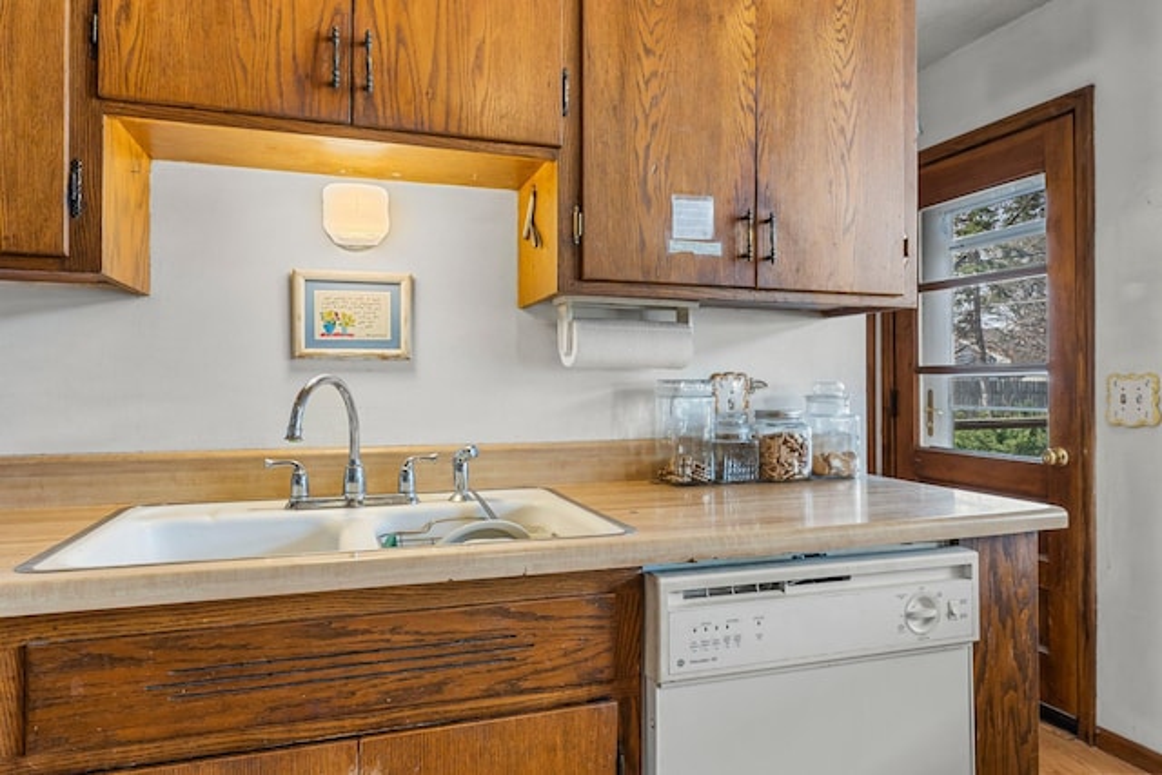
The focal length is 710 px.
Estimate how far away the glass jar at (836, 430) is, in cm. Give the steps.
Opposite edges: (829, 382), (838, 478)
Physical span ≈ 25.1 cm
Span in the image = sqrt((838 - 829)^2 + (478 - 382)^2) = 96 px
Depth = focal length * physical span / span in the image = 710 * 25.1 / 96 = 185.6 cm
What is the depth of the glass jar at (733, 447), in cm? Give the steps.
Opposite edges: (734, 412), (736, 483)
Physical span ≈ 17.4 cm
Span in the image = sqrt((736 - 734)^2 + (483 - 412)^2) = 71 px
Depth = focal length * physical span / span in the image = 710 * 17.4 / 71 = 174.0 cm
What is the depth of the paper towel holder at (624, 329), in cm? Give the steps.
Opposite edges: (556, 333), (693, 333)
Physical span ≈ 33.3 cm
Span in the image = 693 - 556 = 137 px
Depth = focal length * physical span / span in the image = 710 * 33.3 / 137 = 172.6 cm
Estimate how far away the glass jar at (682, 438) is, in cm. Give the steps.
Opposite edges: (685, 379), (685, 485)
Physical span ≈ 25.8 cm
Span in the image = 485 - 379 = 106 px
Depth = focal length * physical span / span in the image = 710 * 25.8 / 106 = 172.8 cm
